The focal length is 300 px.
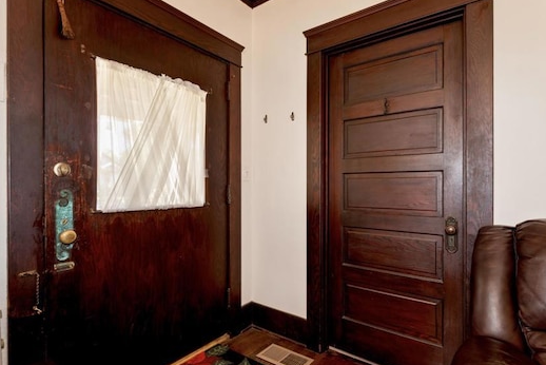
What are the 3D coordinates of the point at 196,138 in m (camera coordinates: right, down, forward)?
(-0.50, -0.29, 1.96)

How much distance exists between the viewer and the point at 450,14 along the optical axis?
61.6 inches

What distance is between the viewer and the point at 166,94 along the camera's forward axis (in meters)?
1.77

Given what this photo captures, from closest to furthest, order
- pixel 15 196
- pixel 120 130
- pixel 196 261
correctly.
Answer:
1. pixel 15 196
2. pixel 120 130
3. pixel 196 261

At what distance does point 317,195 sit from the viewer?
2.02 m

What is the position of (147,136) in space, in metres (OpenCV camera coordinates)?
(-0.70, -0.26, 1.68)

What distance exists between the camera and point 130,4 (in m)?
1.64

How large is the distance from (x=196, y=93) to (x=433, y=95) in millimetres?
1444

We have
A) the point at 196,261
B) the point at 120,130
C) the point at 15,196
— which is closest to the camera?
the point at 15,196

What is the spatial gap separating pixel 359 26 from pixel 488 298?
5.32 ft

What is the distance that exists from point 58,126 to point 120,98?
317 millimetres

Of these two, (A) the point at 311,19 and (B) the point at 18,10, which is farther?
(A) the point at 311,19

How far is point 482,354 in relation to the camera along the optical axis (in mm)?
941

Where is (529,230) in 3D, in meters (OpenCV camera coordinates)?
(1.02, 0.19, 1.13)

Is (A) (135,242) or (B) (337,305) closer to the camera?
(A) (135,242)

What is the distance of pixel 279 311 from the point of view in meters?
2.25

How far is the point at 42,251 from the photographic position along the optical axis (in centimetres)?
136

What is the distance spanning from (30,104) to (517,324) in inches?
83.6

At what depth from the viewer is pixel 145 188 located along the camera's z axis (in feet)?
5.55

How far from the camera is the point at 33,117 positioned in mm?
1325

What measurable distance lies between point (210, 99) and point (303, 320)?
168 cm

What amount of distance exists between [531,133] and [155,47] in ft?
6.63

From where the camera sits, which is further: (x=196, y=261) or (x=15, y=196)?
(x=196, y=261)
